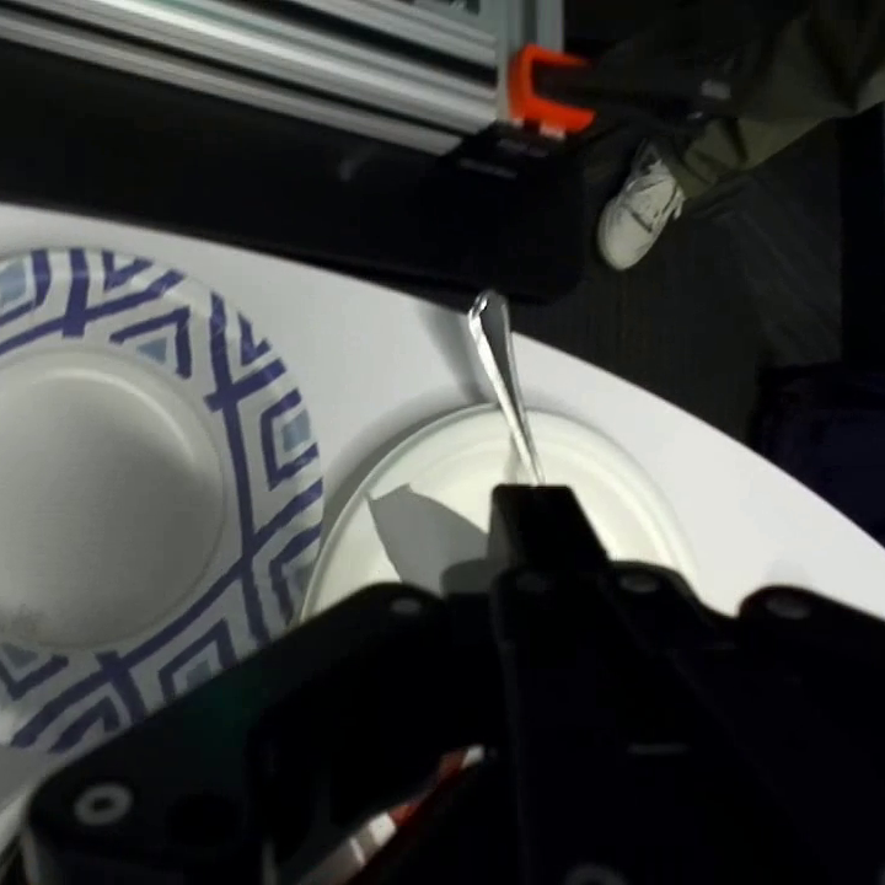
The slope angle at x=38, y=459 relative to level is 2 deg.
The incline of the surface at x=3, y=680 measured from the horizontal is 65 deg.
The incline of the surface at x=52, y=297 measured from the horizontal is 62 deg.
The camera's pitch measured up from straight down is 35 deg.
